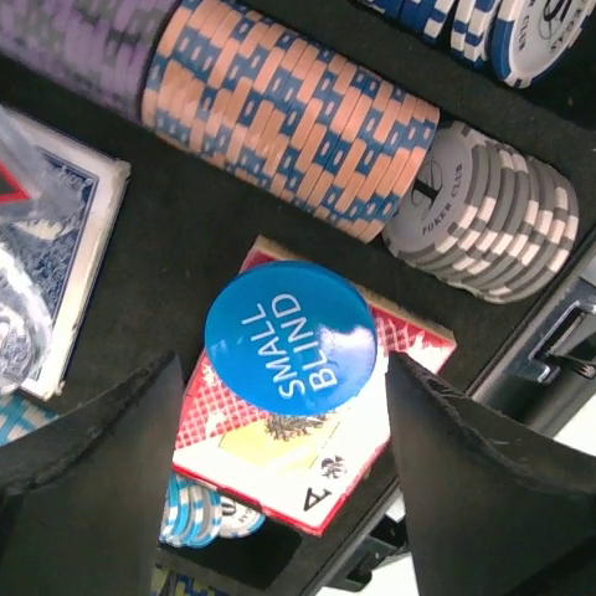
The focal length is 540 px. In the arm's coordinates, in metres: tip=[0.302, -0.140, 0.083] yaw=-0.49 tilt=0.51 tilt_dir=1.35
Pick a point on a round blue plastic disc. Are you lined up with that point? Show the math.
Round blue plastic disc: pixel (291, 332)
Where the gripper would land: (285, 355)
Gap right in the picture ≈ 0.002 m
Gap up in the picture ≈ 0.007 m
Picture right, in the arm's axes = (cos(yaw), sin(yaw)) = (cos(-0.49), sin(-0.49)) = (0.882, -0.471)
Picture up, in the arm's axes = (-sin(yaw), cos(yaw)) = (0.471, 0.882)
Move = gap right × picture right + gap up × picture up = 0.002 × (0.882, -0.471) + 0.007 × (0.471, 0.882) = (0.005, 0.005) m
Target = tip + move = (0.302, -0.140) + (0.005, 0.005) = (0.307, -0.135) m
Distance to move = √(0.005² + 0.005²) = 0.007 m
Lined up (within 0.02 m)? 0.007 < 0.02, so yes
